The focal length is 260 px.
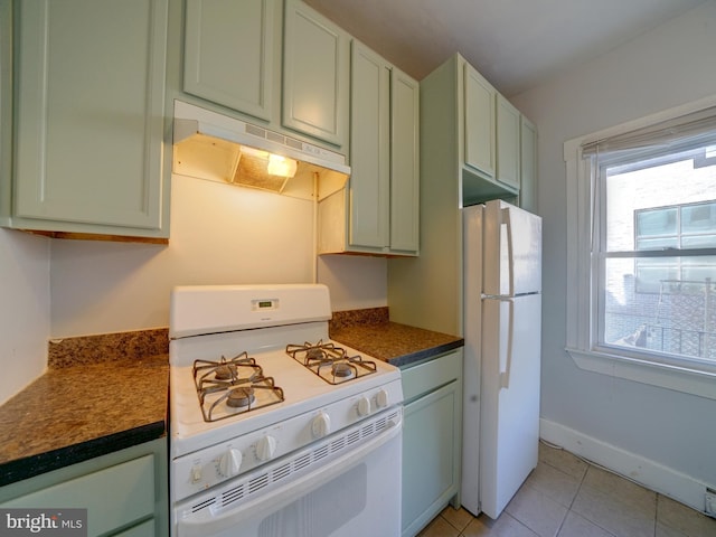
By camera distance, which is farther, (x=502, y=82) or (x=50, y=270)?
(x=502, y=82)

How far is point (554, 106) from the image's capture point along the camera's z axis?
2012mm

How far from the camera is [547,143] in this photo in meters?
2.05

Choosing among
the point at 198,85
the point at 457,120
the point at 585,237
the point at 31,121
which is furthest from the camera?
the point at 585,237

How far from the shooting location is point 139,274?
113cm

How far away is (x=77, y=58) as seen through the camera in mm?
784

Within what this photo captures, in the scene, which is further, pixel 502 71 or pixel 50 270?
pixel 502 71

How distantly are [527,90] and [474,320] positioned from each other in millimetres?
2027

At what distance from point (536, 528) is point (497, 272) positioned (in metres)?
1.31

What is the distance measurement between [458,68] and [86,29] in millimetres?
1586

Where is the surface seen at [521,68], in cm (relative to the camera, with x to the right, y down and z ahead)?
(119, -146, 192)

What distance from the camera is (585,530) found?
130 centimetres

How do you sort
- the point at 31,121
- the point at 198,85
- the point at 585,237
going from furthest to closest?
the point at 585,237
the point at 198,85
the point at 31,121

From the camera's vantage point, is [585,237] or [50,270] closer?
[50,270]

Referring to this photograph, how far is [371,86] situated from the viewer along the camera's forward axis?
147cm

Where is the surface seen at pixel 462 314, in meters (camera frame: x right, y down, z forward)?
(0.58, 0.26, 1.47)

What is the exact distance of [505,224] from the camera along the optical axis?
1.33 meters

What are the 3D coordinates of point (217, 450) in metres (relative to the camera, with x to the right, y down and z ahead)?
(-0.33, 0.43, 0.62)

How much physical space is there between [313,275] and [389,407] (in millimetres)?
897

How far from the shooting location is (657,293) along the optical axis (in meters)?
1.63

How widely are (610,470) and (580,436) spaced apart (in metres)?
0.20

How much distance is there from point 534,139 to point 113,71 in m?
2.56

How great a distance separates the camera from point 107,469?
23.1 inches
